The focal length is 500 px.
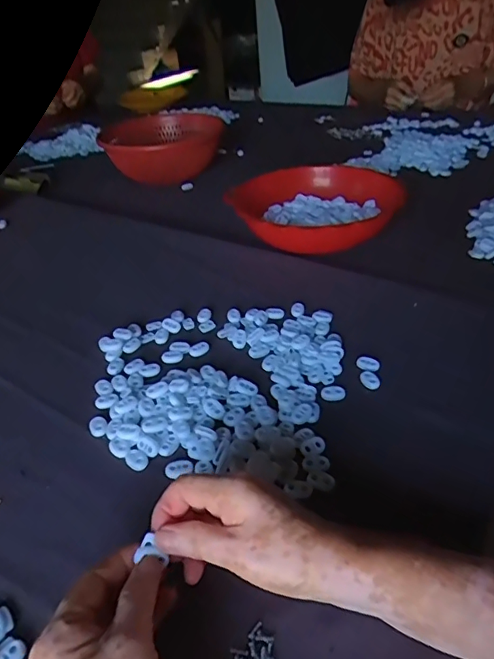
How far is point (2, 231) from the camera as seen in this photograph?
2.787ft

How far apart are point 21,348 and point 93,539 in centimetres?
28.0

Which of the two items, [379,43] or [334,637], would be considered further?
[379,43]

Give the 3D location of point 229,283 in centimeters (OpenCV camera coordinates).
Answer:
(-2.3, -6.0, 65.3)

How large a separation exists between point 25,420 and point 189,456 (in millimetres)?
173

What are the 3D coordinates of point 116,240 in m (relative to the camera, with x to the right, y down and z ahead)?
(-0.191, -0.130, 0.735)

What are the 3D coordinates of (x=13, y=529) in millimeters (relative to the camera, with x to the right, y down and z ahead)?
(-178, 152, 383)

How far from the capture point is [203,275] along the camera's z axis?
26.37 inches

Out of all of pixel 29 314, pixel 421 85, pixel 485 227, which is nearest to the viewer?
pixel 29 314

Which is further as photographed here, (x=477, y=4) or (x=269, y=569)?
(x=477, y=4)

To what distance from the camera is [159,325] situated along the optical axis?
22.88 inches

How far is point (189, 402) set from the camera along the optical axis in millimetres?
469

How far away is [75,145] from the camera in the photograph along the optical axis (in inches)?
49.88

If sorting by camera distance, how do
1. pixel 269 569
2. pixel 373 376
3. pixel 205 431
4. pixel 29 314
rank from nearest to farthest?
pixel 269 569 < pixel 205 431 < pixel 373 376 < pixel 29 314

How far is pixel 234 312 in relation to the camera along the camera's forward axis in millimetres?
588

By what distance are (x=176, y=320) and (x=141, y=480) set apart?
21.9cm

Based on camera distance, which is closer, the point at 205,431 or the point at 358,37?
the point at 205,431

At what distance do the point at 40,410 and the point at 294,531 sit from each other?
30.4 cm

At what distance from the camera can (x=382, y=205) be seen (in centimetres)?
77.4

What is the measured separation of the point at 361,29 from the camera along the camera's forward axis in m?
1.352

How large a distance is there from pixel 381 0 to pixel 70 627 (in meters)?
1.412

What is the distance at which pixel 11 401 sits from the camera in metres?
0.501

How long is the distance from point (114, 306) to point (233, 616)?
1.308 feet
